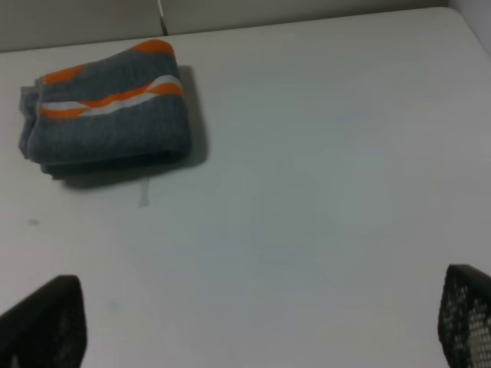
Prompt: How far does the hand have to reach forward to get level with the towel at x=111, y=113, in cm? Number only.
Response: 39.9

Prompt: How far to the left or right of where the gripper is pointing is the towel, in cm?
Response: left by 14.7

